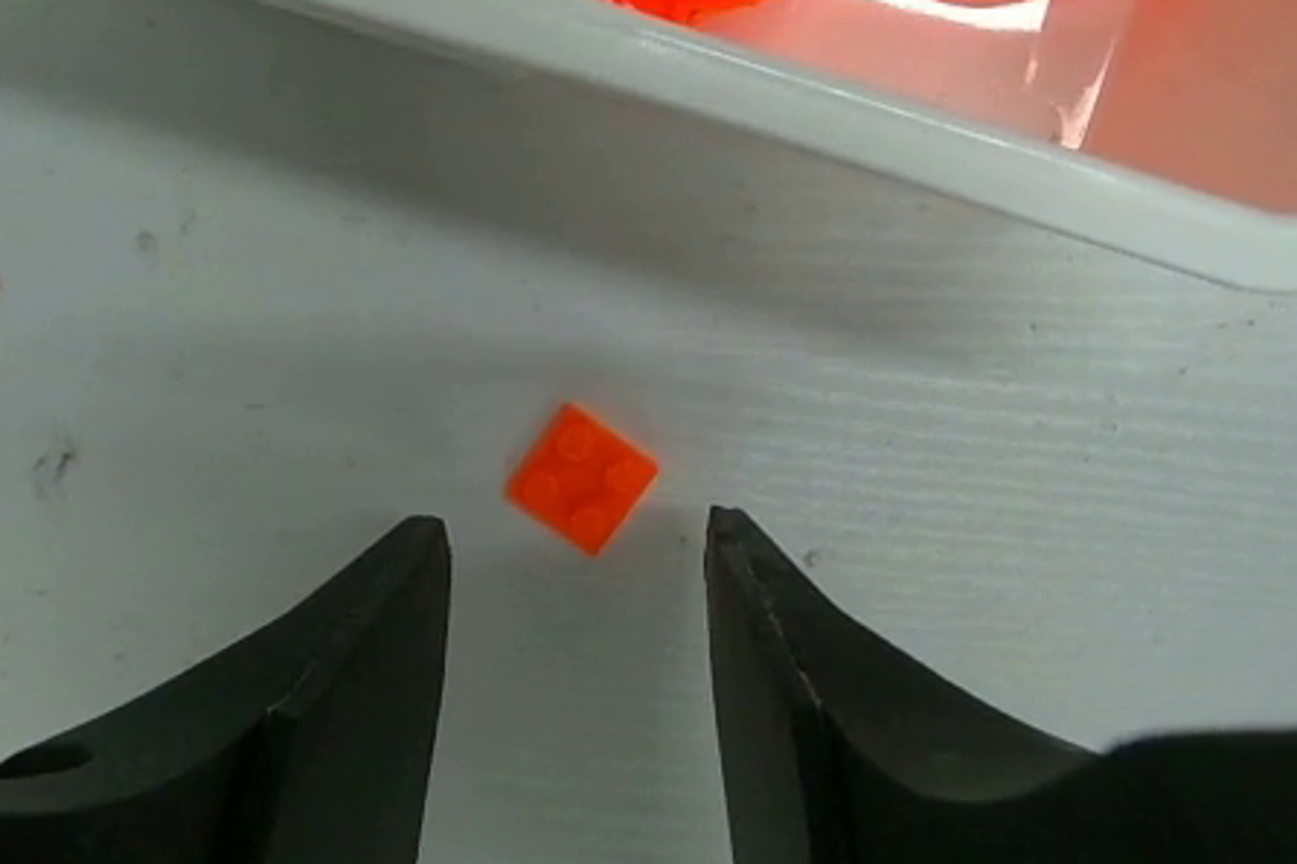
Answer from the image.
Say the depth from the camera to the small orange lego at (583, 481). about 16.3cm
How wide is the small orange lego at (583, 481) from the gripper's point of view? about 1.6cm
